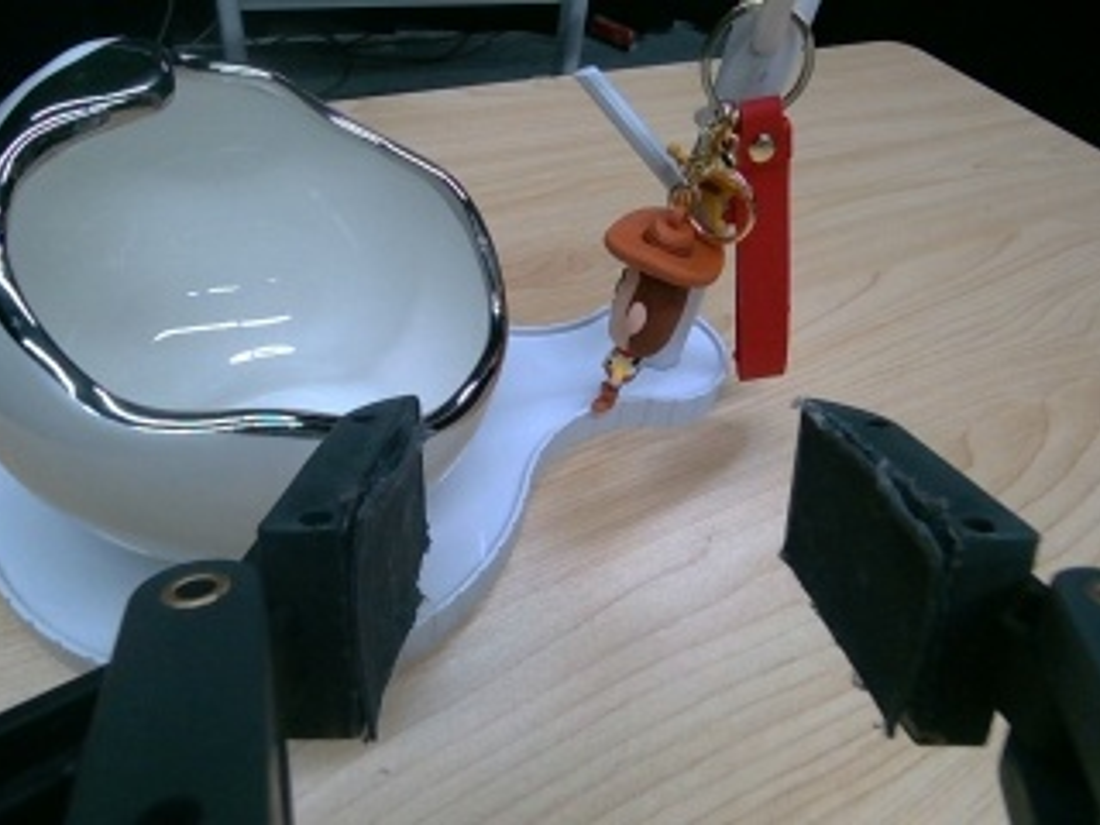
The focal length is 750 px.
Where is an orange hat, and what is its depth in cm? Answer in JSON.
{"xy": [654, 242], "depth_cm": 22.2}
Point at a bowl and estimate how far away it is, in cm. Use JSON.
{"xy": [214, 276], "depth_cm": 23.0}
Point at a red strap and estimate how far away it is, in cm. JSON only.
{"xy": [761, 304], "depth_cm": 25.5}
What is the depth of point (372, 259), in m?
0.243
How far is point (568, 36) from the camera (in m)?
1.781
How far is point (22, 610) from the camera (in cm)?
19.3
